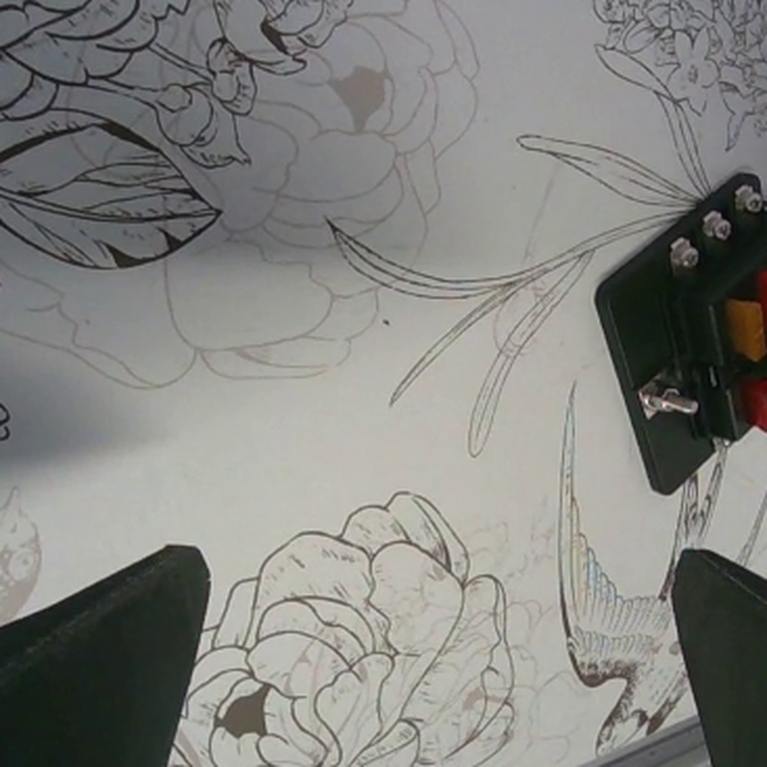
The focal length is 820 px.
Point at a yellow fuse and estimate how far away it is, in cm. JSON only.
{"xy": [742, 314], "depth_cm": 23.7}
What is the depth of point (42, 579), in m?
0.171
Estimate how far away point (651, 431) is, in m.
0.265
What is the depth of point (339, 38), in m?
0.169
